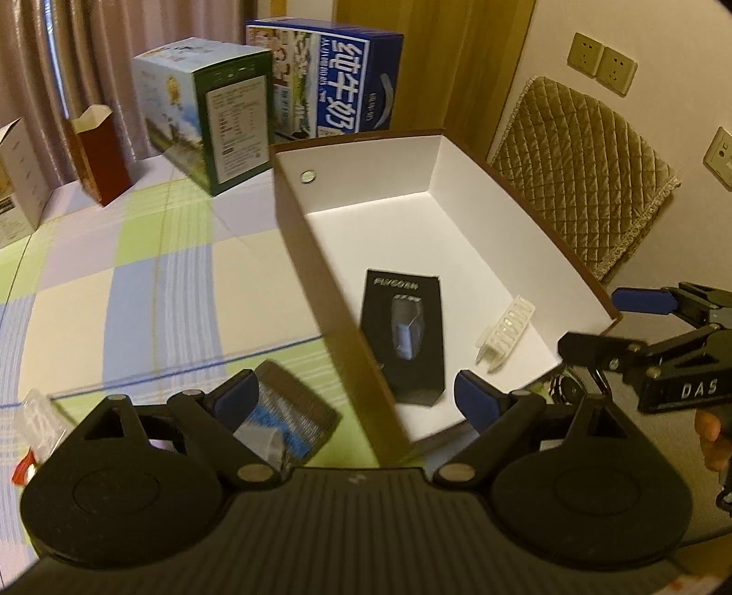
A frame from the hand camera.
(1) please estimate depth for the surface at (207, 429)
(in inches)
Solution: 2.9
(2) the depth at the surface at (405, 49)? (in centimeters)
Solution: 55.1
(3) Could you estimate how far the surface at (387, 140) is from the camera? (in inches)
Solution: 16.0
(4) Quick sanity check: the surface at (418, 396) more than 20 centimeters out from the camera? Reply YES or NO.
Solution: YES
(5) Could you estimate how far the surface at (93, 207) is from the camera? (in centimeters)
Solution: 42.4
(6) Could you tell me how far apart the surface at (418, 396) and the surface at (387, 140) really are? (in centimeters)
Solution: 30.9
